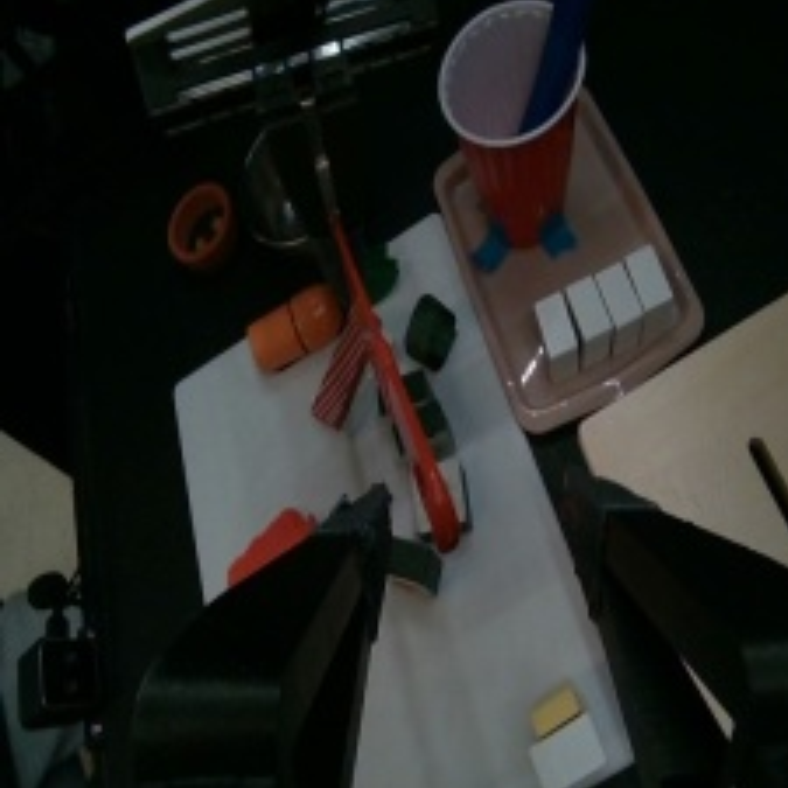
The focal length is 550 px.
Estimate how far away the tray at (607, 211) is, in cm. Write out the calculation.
Real span ≈ 14.6 cm
Edge pixels: (474, 307), (656, 218)
Span in the image = √((656 − 474)² + (307 − 218)²) = 203 px
Depth = focal length × real span / span in the image = 550 × 14.6 / 203 = 39.6 cm
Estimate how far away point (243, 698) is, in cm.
7.2
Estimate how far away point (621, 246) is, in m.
0.42
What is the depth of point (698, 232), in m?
0.41
